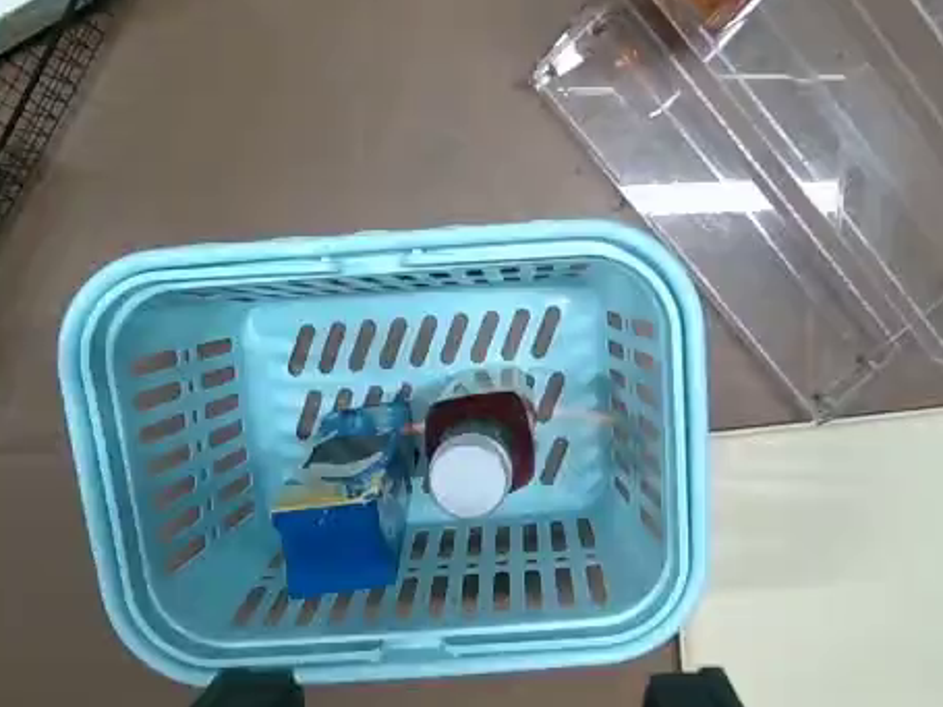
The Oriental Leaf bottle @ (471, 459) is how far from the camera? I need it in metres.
0.381 meters.
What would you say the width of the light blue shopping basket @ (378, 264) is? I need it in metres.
0.320 meters.
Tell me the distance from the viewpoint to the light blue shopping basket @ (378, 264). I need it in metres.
0.396 meters.
